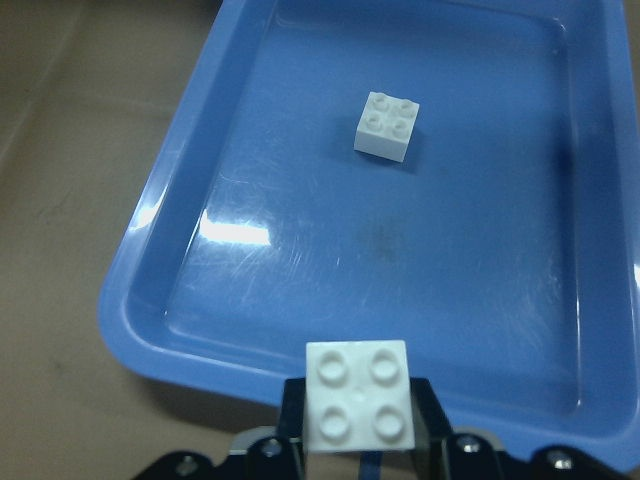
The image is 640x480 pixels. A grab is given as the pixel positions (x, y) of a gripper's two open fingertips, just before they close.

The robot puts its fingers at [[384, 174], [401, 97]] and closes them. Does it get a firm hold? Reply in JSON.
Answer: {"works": true}

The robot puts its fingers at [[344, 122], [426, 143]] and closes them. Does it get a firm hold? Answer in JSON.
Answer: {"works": true}

